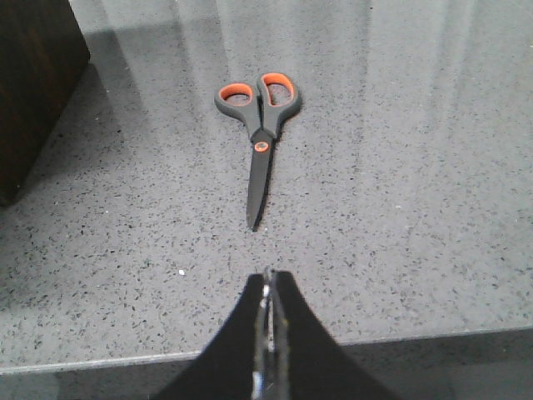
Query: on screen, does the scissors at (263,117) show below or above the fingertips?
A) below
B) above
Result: B
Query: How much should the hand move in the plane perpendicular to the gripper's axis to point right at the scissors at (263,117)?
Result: 0.2 centimeters left; 0.8 centimeters up.
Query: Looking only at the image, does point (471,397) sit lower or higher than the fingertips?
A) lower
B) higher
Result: A
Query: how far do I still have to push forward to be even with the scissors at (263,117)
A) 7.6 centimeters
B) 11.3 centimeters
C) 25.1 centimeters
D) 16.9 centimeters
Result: C
